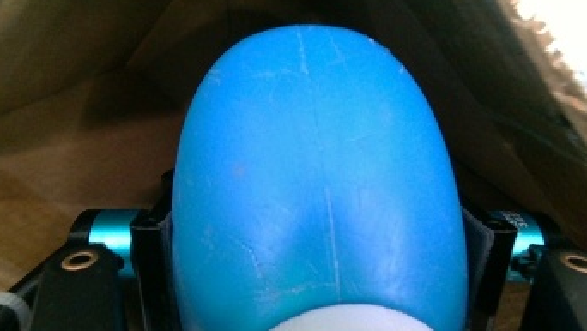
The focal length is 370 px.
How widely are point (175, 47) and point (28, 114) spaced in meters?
0.113

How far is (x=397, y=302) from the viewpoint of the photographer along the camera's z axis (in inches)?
2.51

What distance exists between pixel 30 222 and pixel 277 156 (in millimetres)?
58

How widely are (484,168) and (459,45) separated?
0.203ft

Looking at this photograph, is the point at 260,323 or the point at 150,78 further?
the point at 150,78

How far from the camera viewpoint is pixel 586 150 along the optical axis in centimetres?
6.7

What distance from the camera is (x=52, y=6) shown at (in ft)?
0.257

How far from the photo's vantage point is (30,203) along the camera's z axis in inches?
3.25

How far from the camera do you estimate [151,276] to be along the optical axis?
2.96 inches

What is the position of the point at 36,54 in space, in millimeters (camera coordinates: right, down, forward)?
(-63, -27, 88)

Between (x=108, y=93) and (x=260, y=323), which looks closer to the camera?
(x=260, y=323)

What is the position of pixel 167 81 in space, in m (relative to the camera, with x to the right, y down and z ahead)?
(-0.072, -0.048, 0.210)

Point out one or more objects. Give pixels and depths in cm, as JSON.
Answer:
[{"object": "rounded blue bottle", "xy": [318, 199], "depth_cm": 6.8}]

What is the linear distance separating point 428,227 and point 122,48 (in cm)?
15.9

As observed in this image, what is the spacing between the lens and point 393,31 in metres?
0.113

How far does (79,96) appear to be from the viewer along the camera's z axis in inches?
5.32

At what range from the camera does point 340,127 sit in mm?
73

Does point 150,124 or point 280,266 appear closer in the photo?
point 280,266
